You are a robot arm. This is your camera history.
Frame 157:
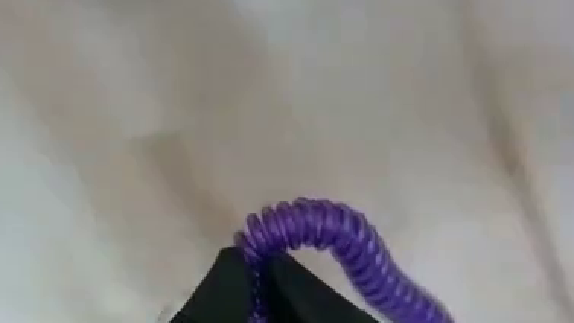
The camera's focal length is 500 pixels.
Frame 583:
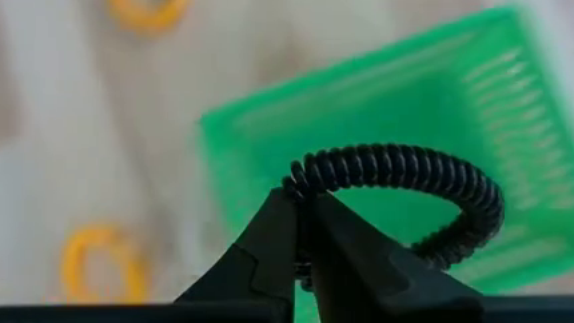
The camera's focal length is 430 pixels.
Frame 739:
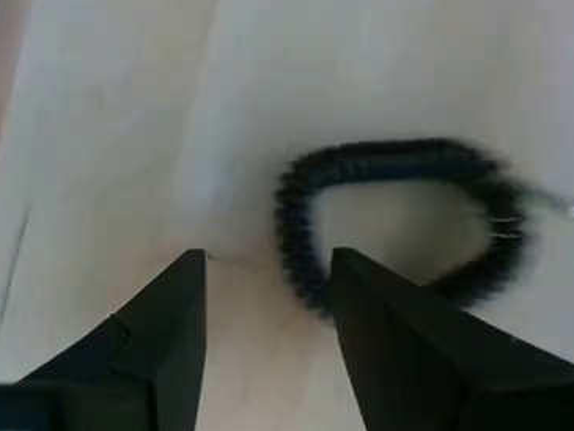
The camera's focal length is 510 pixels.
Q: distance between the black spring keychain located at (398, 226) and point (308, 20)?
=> about 5.1 cm
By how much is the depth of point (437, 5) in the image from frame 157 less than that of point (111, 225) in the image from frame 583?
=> 11.4 cm
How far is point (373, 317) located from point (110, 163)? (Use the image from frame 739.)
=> about 7.0 cm
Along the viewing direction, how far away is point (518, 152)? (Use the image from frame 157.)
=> about 13.9 cm
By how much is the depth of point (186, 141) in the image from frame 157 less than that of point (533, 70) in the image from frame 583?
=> 4.3 cm
